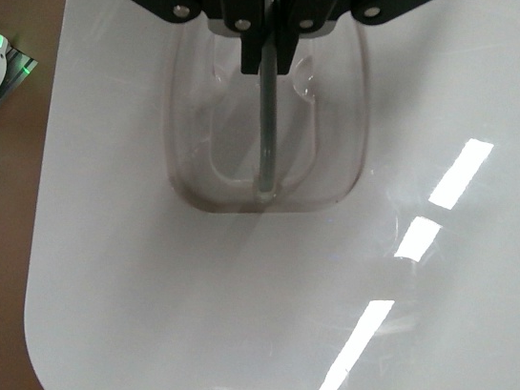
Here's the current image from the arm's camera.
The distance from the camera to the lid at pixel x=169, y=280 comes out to seventeen centimetres.
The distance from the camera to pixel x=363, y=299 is sixteen centimetres.
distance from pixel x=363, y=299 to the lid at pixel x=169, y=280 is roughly nine centimetres
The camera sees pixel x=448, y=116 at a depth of seventeen centimetres.
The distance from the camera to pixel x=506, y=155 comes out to sixteen centimetres.
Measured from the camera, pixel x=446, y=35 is eighteen centimetres away.
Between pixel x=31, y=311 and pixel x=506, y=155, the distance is twenty-two centimetres.
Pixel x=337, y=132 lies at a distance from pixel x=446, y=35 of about seven centimetres.
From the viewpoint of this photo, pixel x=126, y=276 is seventeen centimetres away.
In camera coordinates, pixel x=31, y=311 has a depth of sixteen centimetres.
